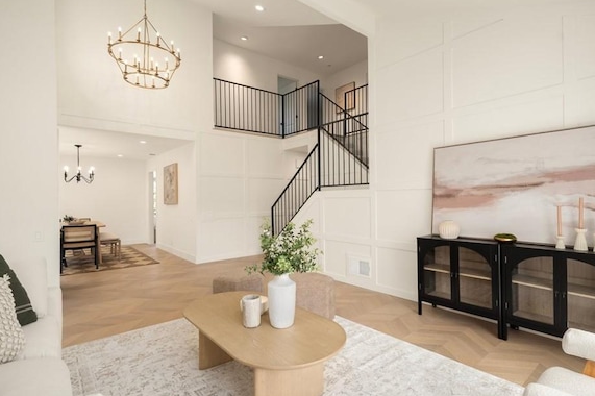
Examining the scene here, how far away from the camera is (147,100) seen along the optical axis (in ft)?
19.2

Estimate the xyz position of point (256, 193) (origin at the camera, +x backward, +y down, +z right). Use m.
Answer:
(-7.47, -0.11, -0.94)

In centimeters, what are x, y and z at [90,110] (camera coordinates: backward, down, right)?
(-532, -143, -340)

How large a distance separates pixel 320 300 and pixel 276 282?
1.29 metres

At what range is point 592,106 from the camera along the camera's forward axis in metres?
2.61

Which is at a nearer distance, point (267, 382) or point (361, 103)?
point (267, 382)

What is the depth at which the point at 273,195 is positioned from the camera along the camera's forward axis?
7.75m

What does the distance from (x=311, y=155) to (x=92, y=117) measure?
3.89 m

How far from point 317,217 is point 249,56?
5644 millimetres

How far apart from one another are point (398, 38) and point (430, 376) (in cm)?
390

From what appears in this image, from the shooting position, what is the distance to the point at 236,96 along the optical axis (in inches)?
323

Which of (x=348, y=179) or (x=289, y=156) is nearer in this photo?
(x=348, y=179)

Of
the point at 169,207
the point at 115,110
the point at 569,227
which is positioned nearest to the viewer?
the point at 569,227

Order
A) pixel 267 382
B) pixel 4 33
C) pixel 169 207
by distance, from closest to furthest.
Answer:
pixel 267 382
pixel 4 33
pixel 169 207

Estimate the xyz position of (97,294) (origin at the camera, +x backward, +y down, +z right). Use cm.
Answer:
(-464, 137, -284)

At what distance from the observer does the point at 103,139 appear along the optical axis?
6.34 meters

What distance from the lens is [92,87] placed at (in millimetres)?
5333

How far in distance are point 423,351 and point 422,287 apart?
0.98m

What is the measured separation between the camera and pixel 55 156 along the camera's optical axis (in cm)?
351

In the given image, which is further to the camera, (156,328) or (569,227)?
(156,328)

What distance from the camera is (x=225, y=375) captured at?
7.81ft

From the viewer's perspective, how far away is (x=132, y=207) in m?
9.71

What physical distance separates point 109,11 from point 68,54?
1.08 metres
